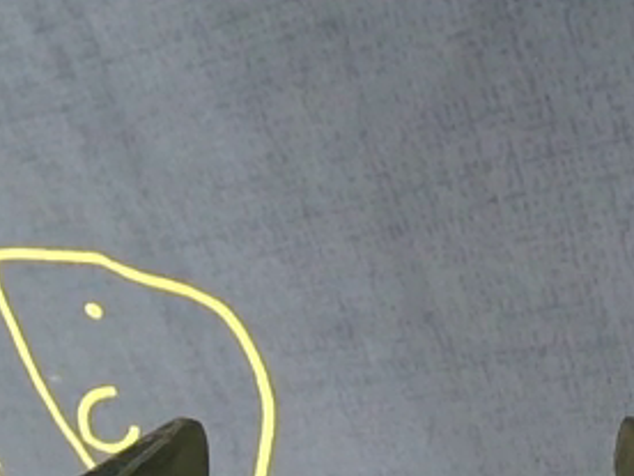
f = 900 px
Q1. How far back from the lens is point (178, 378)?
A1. 0.340 metres.

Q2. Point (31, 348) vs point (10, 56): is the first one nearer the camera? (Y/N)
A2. N.

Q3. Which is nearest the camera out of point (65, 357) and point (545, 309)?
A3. Point (545, 309).

